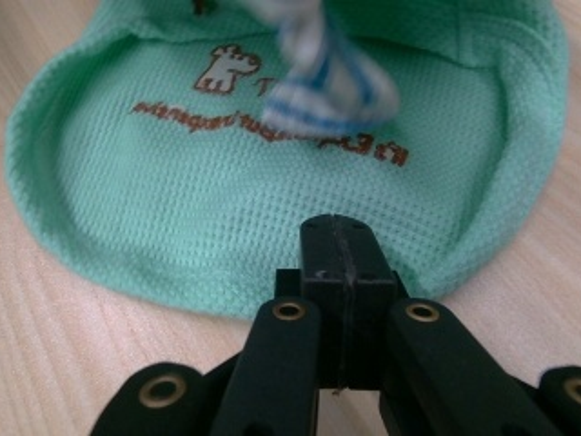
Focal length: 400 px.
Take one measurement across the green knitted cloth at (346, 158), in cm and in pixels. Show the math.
True span ≈ 16.6 cm
Endpoints: (6, 158), (554, 158)
Span in pixels = 554 − 6 = 548 px
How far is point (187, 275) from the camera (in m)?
0.10
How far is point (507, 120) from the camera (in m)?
0.11
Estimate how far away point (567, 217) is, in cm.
11.4
